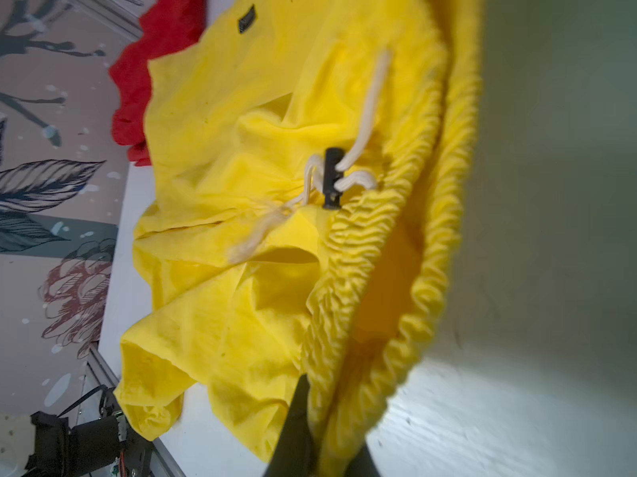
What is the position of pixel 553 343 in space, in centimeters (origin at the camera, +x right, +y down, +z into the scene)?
(11.3, 4.7, 12.8)

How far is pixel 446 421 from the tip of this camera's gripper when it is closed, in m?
0.11

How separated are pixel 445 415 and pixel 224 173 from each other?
238 mm

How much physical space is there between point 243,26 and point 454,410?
356mm

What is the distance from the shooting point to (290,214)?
20.8cm

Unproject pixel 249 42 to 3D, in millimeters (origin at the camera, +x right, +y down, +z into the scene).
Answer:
(-70, -186, 269)

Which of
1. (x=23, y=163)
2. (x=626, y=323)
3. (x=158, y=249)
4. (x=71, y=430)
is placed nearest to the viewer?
(x=626, y=323)

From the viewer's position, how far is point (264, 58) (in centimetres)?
25.2

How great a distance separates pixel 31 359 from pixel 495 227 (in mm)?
873

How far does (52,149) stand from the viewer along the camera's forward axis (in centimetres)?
58.7

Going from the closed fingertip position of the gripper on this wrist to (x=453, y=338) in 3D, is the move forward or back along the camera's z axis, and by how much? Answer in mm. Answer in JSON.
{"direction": "forward", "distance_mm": 61}

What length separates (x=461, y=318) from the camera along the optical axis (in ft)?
0.51

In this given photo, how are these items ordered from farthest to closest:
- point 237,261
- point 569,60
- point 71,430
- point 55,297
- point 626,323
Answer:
point 55,297 > point 71,430 > point 237,261 > point 569,60 > point 626,323

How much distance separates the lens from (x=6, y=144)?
538mm

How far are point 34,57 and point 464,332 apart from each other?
2.896ft

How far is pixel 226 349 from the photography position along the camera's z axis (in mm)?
223

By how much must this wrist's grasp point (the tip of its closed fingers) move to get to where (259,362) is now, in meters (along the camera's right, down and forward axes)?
(-0.044, 0.039, 0.110)

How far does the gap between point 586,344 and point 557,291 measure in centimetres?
2.4

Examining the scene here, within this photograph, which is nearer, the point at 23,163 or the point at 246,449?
the point at 246,449

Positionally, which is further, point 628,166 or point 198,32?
point 198,32

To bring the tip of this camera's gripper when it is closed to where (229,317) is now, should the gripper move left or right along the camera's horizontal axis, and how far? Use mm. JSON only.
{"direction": "left", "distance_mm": 74}

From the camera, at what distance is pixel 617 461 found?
0.366 feet

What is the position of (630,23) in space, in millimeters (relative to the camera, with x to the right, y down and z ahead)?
(147, -95, 122)

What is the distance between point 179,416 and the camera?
347mm

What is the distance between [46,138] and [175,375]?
0.61 meters

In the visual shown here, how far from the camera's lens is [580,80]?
0.13 m

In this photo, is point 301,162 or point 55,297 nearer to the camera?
point 301,162
